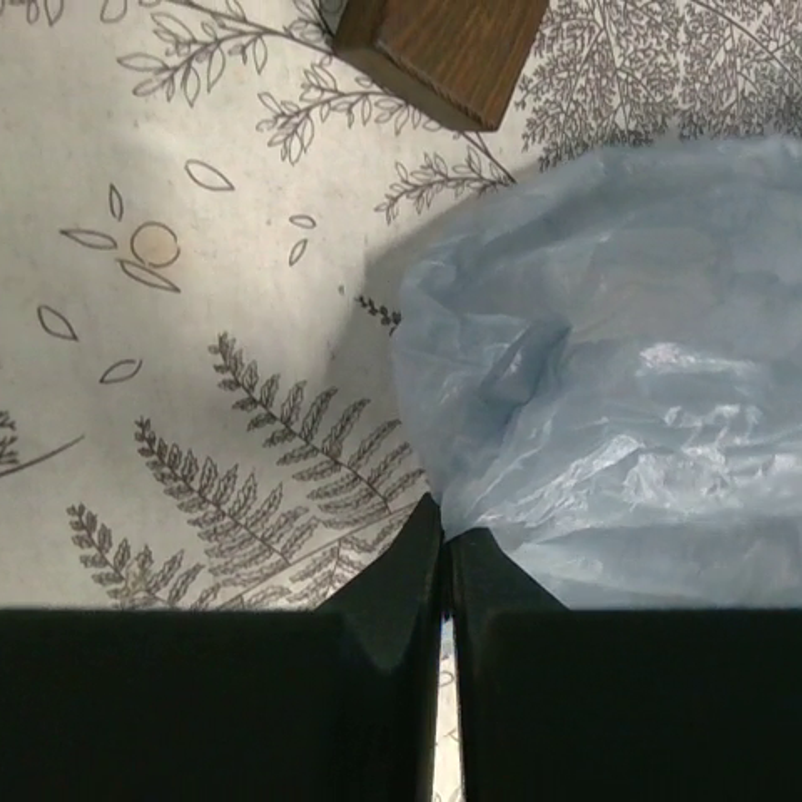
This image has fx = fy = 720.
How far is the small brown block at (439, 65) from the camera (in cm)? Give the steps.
Actual span ≈ 3.0 cm
Edge pixels: (351, 65), (523, 65)
Span in the image = 523 - 351 = 172 px
Distance from the camera = focal length * actual span / span in the image = 720 * 3.0 / 172 = 12.6 cm
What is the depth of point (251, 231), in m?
0.123
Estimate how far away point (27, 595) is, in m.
0.120
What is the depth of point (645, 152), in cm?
17.1
